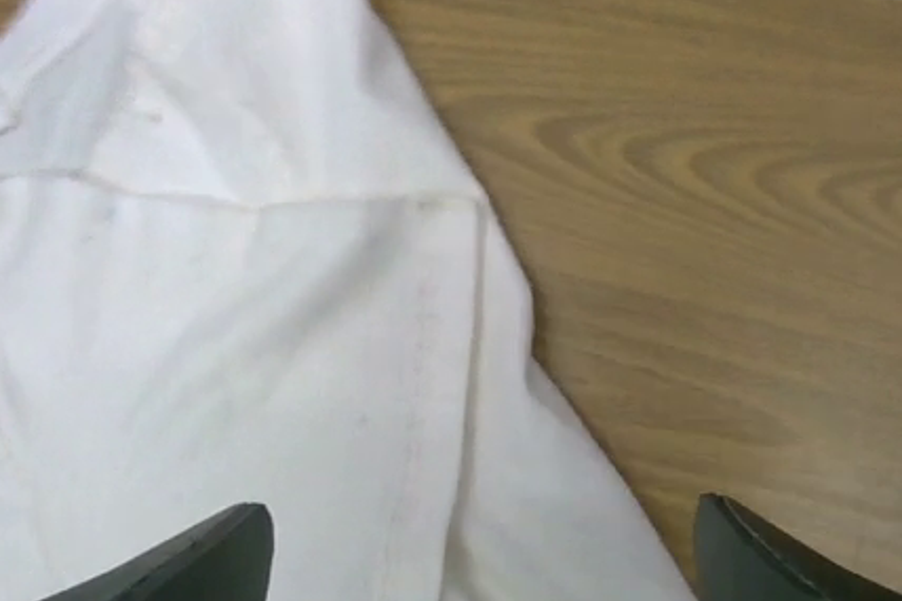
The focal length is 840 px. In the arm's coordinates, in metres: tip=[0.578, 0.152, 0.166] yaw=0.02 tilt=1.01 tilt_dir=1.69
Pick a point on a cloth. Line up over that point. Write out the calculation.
Cloth: pixel (175, 266)
Going straight down, the gripper lands at: (551, 519)
Gap right in the picture ≈ -0.134 m
Gap up in the picture ≈ 0.091 m
Picture right, in the arm's axes = (cos(yaw), sin(yaw)) = (cos(0.02), sin(0.02)) = (1.000, 0.020)
Picture up, in the arm's axes = (-sin(yaw), cos(yaw)) = (-0.020, 1.000)
Move = gap right * picture right + gap up * picture up = -0.134 * (1.000, 0.020) + 0.091 * (-0.020, 1.000) = (-0.136, 0.088) m
New position = tip + move = (0.578, 0.152) + (-0.136, 0.088) = (0.442, 0.240) m
Length of the move = sqrt((-0.136)^2 + 0.088^2) = 0.162 m
Lined up before the move (within 0.02 m)? 0.162 >= 0.02, so no
